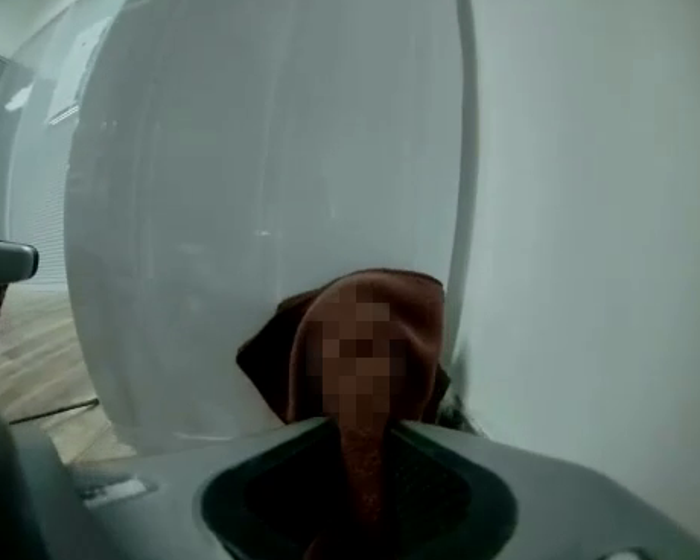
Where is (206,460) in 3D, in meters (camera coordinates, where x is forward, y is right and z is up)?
(0.054, -0.047, -0.056)

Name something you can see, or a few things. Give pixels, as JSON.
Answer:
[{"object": "white water dispenser", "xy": [256, 187]}, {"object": "reddish-brown cloth", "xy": [400, 306]}]

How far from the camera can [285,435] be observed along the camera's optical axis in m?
0.074

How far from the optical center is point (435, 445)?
0.064m

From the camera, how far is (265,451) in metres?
0.063

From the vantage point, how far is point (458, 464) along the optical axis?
5.3 centimetres

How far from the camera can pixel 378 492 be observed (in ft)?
0.248

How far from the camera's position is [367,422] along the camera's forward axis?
3.37 inches

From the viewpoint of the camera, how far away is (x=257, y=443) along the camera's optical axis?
6.7cm

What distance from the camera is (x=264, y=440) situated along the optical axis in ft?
0.227
